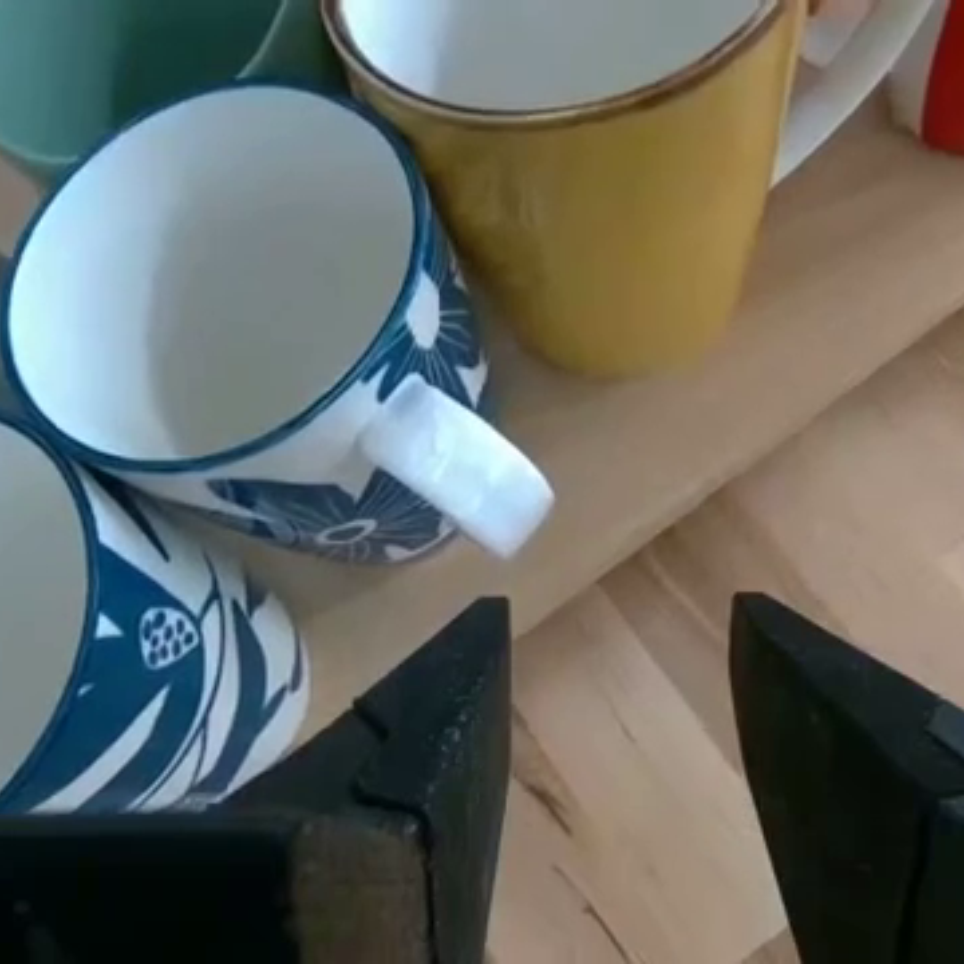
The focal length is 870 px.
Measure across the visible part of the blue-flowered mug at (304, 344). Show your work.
True span ≈ 7.7 cm
Edge pixels: (63, 443), (460, 281)
Span in the image = √((460 - 63)² + (443 - 281)²) = 429 px
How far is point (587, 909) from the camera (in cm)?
25.2
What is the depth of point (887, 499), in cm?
27.6
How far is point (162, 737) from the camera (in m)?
0.162
